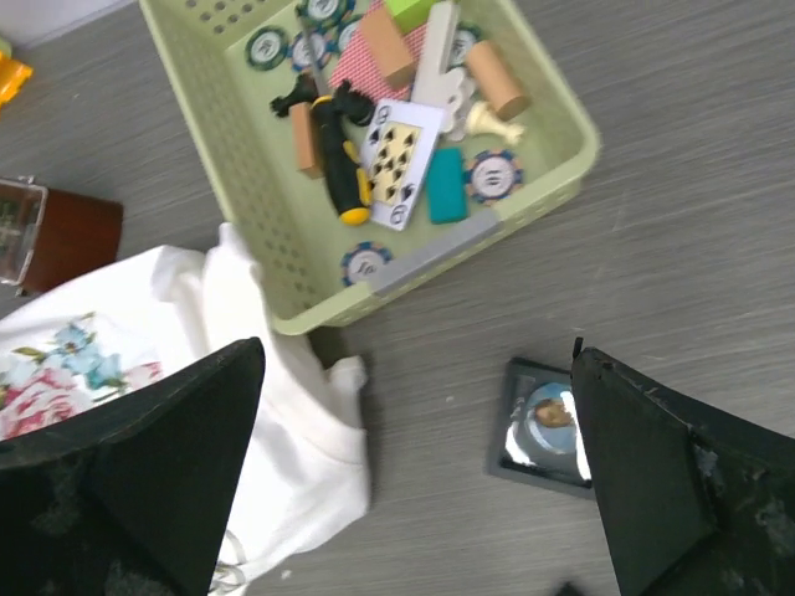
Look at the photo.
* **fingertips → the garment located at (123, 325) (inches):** 13.4
